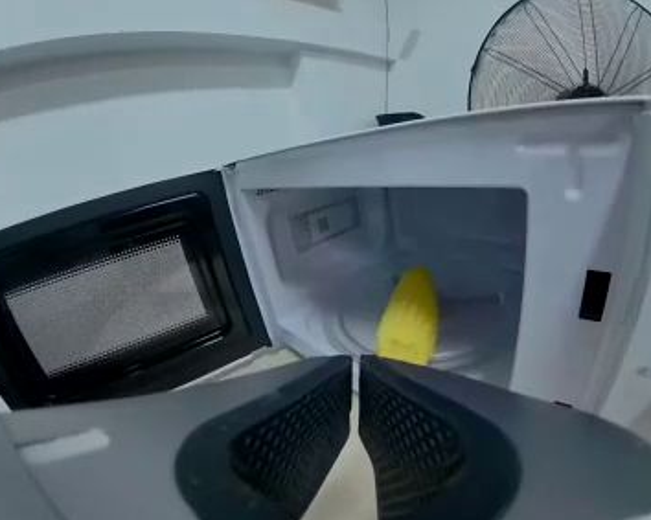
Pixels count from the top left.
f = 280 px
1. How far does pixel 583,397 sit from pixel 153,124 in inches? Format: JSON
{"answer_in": 46.2}
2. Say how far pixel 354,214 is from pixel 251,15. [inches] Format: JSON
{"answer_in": 38.0}
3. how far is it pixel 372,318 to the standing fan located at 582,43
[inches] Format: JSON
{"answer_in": 39.3}
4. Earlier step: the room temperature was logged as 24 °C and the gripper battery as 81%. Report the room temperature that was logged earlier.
The room temperature was logged as 24 °C.
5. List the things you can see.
Gripper, open microwave, yellow object, fan, wall
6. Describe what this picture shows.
A gripper faces an open white microwave with a yellow object inside, and part of a fan is visible behind it.
